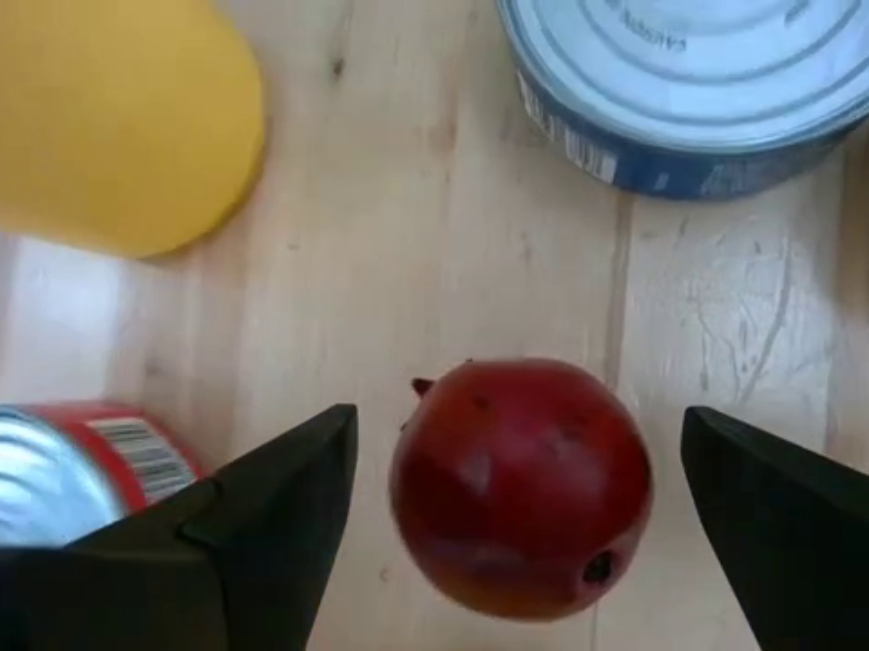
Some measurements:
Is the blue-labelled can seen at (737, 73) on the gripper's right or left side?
Right
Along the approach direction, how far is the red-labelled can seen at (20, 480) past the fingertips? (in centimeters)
Around 1.2 centimeters
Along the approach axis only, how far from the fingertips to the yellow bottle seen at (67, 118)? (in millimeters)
Around 13 millimeters
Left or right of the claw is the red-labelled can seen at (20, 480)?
Left
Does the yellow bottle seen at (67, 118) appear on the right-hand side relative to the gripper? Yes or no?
No
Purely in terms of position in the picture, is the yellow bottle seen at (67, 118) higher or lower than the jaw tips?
Higher
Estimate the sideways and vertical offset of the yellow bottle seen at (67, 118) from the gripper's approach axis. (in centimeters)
Left by 8.1 centimeters, up by 5.4 centimeters
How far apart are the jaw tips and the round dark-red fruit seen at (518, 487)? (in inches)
Around 0.8 inches
